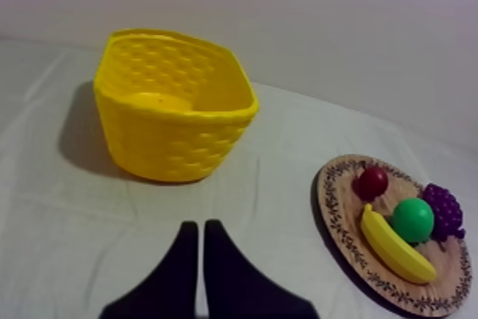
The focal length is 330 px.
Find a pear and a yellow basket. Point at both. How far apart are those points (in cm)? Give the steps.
Pear: pixel (413, 220), depth ≈ 38.2 cm
Yellow basket: pixel (167, 148), depth ≈ 35.6 cm
Gap across the image ≈ 34.8 cm
Depth gap = 38.2 - 35.6 = 2.6 cm
Straight-line distance = √(gap across the image² + depth gap²) = √(34.8² + 2.6²) = 34.9 cm
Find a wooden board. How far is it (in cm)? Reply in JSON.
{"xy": [339, 212], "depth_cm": 42.8}
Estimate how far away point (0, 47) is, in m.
0.59
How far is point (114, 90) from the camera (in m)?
0.47
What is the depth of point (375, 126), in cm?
71.2
